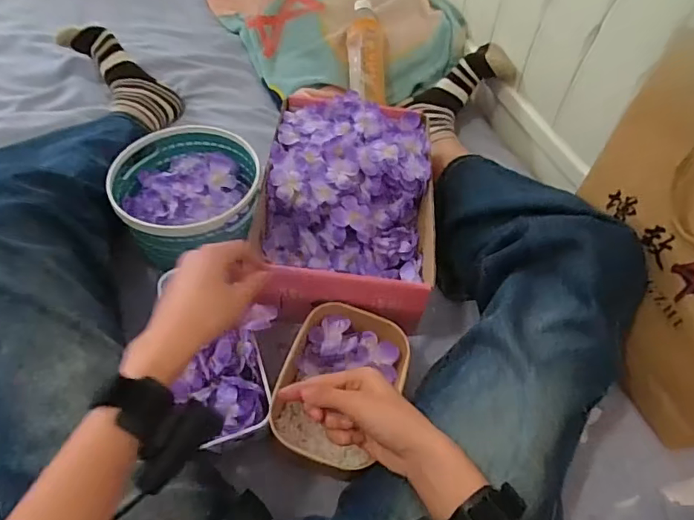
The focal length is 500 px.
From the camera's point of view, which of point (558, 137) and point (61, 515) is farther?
point (558, 137)

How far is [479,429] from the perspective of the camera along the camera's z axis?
454 millimetres

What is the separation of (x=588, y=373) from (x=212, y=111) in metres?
0.696

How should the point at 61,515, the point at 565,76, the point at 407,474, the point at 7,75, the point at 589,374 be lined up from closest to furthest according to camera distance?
the point at 61,515 → the point at 407,474 → the point at 589,374 → the point at 565,76 → the point at 7,75

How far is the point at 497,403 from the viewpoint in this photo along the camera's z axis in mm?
459

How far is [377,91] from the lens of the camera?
2.818ft

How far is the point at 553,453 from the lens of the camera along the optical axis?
0.439 metres

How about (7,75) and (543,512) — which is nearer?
(543,512)

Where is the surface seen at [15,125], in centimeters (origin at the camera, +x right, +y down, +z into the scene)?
(-50.6, -20.6, 76.7)

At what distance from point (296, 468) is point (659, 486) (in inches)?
14.75

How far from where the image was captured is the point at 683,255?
0.494 metres

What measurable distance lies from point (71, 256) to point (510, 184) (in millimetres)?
530

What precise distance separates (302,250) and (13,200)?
32.4 cm

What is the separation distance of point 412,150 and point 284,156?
0.564 ft

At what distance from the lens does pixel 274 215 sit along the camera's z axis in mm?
661

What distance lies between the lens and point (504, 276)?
1.802ft

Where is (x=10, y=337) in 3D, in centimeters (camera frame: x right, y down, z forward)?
(-28.7, 6.6, 42.9)

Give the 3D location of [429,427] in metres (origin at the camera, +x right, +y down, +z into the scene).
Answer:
(0.069, 0.139, 0.416)

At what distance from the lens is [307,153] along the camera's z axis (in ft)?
2.140

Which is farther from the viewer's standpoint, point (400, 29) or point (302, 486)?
point (400, 29)

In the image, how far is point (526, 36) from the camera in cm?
74.6

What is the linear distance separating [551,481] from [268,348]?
32.7 centimetres

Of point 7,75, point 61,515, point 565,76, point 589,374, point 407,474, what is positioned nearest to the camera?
point 61,515
